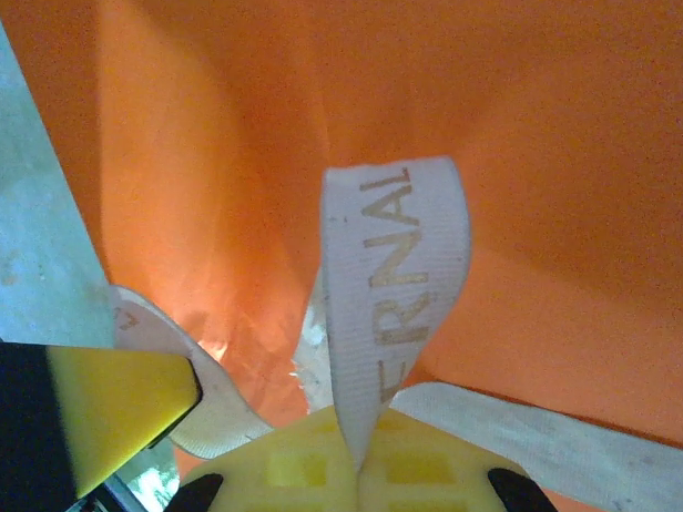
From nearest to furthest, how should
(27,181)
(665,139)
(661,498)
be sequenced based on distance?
(665,139), (661,498), (27,181)

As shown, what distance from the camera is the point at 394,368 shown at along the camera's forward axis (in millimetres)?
70

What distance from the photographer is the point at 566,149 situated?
9.4 cm

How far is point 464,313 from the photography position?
12.4cm

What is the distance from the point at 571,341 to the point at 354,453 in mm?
71

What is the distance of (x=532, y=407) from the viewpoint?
0.12 meters

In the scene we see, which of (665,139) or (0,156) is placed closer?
(665,139)

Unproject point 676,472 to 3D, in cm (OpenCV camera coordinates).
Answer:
(8.1, 5.2, 10.3)

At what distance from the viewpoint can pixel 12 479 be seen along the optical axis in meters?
0.09

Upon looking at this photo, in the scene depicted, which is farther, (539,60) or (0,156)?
(0,156)

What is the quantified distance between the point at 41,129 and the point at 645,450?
0.38 m

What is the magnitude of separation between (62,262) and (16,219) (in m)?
0.08

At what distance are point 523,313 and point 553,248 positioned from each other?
0.02m

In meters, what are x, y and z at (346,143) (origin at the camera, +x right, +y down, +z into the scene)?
(0.002, -0.034, 0.130)

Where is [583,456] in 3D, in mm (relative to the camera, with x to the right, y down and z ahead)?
(66, 54, 115)

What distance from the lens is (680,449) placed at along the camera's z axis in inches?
3.98

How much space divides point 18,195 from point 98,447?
35.2 cm

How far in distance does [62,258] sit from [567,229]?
14.53 inches

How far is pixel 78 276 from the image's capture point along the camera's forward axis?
1.102 feet

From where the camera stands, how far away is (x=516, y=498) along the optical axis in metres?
0.06

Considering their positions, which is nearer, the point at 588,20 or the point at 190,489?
the point at 190,489

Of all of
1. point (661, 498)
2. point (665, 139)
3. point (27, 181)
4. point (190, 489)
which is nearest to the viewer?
point (190, 489)

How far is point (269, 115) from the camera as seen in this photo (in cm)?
13.8
